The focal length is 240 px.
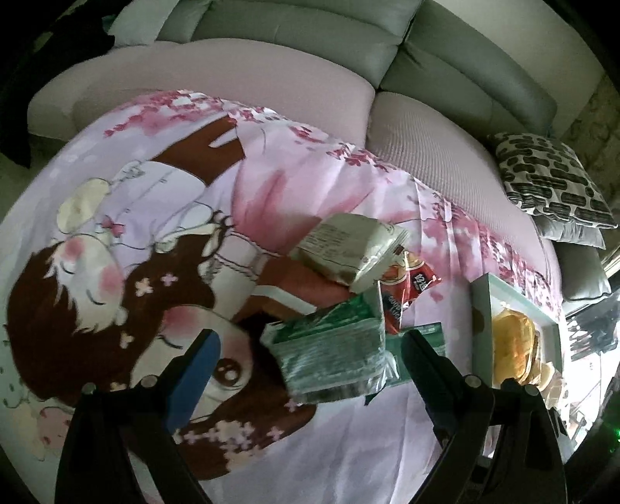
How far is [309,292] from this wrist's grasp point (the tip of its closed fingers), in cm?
3.0

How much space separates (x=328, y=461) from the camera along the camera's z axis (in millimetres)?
124

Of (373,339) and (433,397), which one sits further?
(373,339)

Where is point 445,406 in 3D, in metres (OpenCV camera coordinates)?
(0.048, 0.049, 0.062)

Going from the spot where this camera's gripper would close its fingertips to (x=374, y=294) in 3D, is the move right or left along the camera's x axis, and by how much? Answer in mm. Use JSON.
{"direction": "right", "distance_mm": 35}

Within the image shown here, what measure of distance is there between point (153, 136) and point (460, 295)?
39.2cm

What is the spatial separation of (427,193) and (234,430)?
355 mm

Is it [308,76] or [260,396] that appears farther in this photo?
[308,76]

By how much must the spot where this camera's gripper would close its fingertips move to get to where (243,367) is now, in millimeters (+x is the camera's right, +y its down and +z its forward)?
(-43, 31, 12)

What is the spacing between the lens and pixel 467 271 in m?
0.25

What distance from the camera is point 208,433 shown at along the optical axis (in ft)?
0.38

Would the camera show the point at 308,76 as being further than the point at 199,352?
Yes

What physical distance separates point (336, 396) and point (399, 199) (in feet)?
0.75

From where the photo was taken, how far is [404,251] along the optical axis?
16.5cm

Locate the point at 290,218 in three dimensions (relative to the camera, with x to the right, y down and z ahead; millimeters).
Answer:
(-16, -42, 203)

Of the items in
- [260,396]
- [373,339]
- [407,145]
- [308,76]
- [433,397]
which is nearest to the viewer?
[433,397]

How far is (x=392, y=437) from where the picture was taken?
0.14 metres

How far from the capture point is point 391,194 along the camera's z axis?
0.26 meters

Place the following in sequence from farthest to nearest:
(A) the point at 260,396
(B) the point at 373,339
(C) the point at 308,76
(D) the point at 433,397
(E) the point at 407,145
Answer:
(C) the point at 308,76 → (E) the point at 407,145 → (A) the point at 260,396 → (B) the point at 373,339 → (D) the point at 433,397

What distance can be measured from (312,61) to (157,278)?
28.02 inches

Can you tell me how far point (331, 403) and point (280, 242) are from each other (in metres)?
0.13

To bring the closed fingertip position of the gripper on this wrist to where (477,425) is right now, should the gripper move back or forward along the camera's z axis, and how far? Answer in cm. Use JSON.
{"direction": "back", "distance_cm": 8.6}

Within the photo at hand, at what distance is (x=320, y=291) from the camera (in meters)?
0.16

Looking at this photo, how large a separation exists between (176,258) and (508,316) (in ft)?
1.06

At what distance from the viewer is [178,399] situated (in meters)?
0.06

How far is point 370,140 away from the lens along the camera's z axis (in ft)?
1.31

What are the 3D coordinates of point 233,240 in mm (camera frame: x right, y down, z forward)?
(-58, -20, 177)
